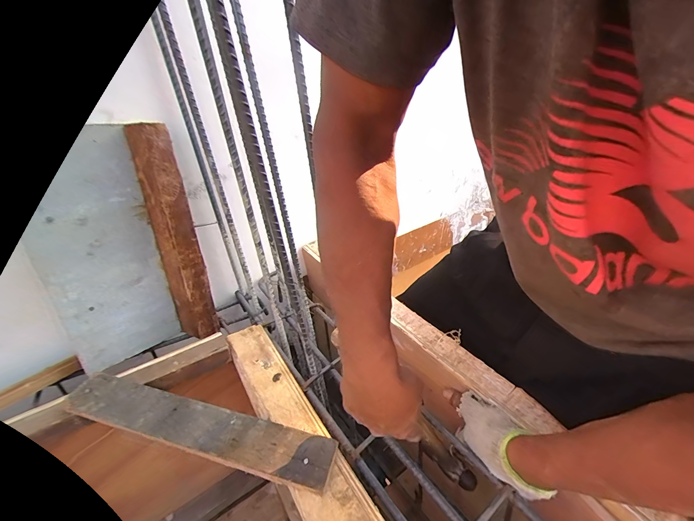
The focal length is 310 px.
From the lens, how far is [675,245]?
0.157 m

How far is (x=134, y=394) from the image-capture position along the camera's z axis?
0.425 meters

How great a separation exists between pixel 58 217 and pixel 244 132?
0.949ft

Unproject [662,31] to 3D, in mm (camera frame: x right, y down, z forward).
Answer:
(116, -84, 114)

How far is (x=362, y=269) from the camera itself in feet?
0.912

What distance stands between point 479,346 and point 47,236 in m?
0.638

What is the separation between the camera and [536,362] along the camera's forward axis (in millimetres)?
386

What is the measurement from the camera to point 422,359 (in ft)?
1.661

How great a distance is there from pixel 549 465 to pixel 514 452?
1.40 inches

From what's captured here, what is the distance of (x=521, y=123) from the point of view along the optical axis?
18.7cm

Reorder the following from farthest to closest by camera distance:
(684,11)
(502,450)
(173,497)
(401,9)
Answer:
(173,497) > (502,450) > (401,9) > (684,11)

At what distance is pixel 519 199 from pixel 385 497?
1.164 feet

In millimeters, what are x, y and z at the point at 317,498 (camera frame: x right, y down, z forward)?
(-32, 259, 338)

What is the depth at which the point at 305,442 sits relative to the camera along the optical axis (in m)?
0.373

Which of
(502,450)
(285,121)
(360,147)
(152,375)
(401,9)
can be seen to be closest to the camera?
(401,9)

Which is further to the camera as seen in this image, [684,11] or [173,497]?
[173,497]

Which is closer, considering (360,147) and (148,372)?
(360,147)

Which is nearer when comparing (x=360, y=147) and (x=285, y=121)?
(x=360, y=147)

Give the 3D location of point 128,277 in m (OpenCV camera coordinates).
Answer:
(-0.373, 0.029, 0.528)

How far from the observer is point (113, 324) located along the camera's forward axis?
0.522m

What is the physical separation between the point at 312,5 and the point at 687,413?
40.1 cm

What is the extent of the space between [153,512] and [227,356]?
1.265 feet

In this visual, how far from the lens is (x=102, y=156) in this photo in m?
0.426
